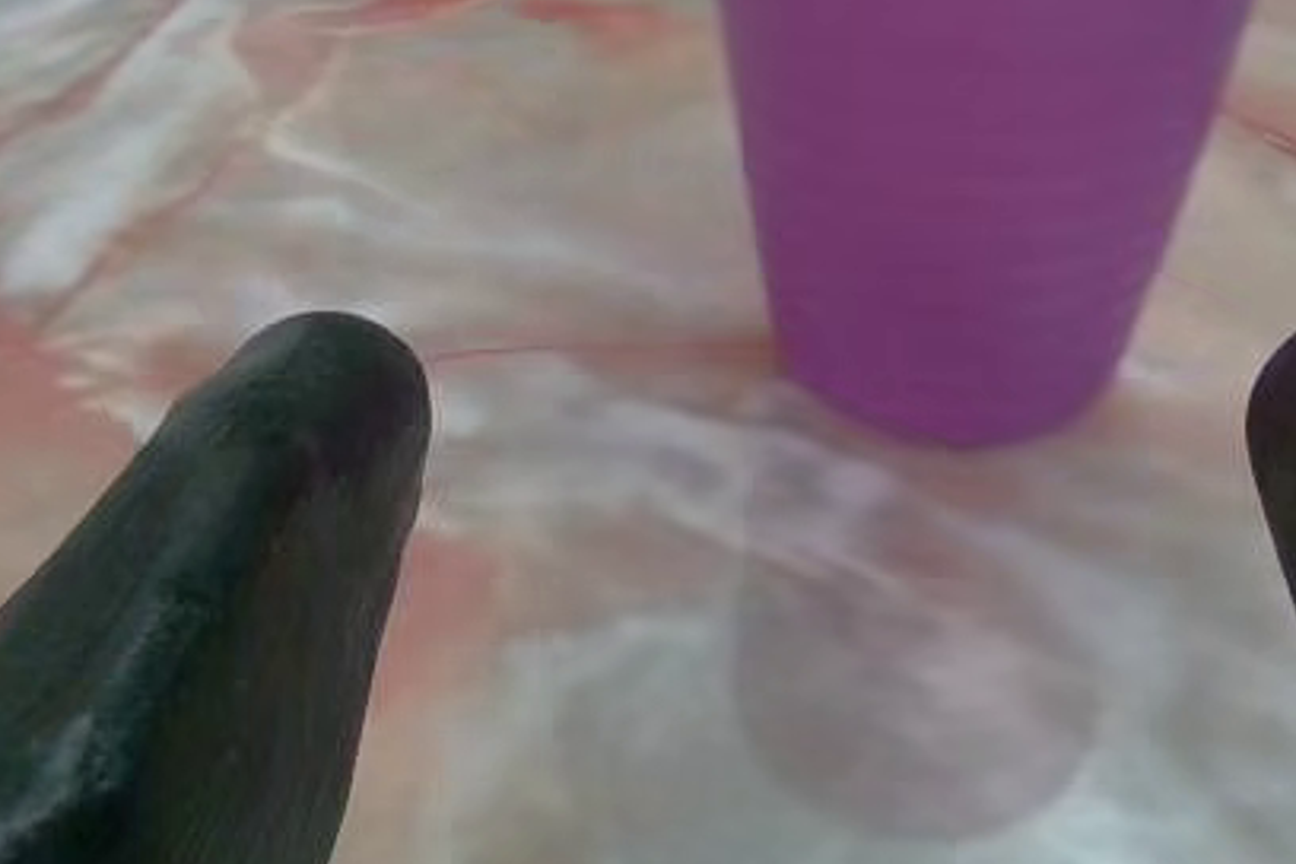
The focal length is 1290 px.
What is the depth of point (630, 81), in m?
0.291
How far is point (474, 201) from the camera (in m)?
0.247
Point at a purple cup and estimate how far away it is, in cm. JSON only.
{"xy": [995, 87], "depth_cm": 14.3}
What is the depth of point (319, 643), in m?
0.078
